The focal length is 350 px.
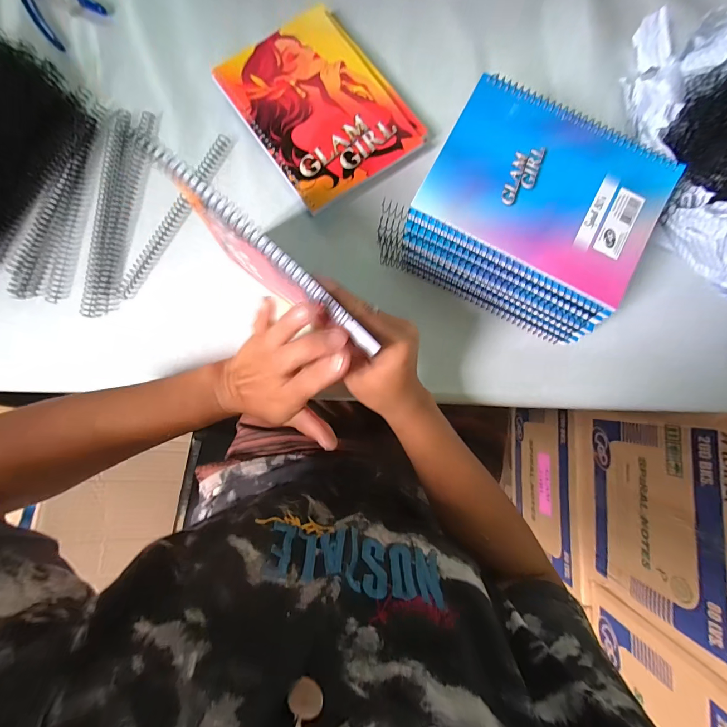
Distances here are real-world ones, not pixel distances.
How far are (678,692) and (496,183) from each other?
0.72 metres

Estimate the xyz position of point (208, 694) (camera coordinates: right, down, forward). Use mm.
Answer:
(-66, 140, 149)

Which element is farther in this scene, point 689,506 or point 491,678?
point 689,506

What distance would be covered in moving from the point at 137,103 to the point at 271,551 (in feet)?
1.59

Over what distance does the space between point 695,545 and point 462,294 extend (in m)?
0.47

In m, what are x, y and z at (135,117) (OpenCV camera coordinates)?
(-0.255, -0.275, 0.393)

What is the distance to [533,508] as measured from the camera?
2.843 ft

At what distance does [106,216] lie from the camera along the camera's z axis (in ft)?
1.25

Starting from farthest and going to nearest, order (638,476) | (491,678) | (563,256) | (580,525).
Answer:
1. (580,525)
2. (638,476)
3. (563,256)
4. (491,678)

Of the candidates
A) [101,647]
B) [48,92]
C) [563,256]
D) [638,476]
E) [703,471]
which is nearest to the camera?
[101,647]

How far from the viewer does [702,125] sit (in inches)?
14.41

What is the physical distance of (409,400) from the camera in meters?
0.29

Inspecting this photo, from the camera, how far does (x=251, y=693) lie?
0.15 metres

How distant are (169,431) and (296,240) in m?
0.22

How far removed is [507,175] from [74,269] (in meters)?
0.45

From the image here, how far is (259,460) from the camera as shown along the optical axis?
1.472 ft

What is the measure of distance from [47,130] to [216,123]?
6.83 inches

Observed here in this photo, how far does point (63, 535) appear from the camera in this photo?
482 mm

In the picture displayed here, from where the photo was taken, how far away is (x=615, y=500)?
618mm

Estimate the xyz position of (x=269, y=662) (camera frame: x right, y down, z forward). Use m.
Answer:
(-0.044, 0.140, 0.164)

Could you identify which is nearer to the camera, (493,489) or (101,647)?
(101,647)

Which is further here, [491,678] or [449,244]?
[449,244]

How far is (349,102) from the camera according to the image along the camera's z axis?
38.5cm
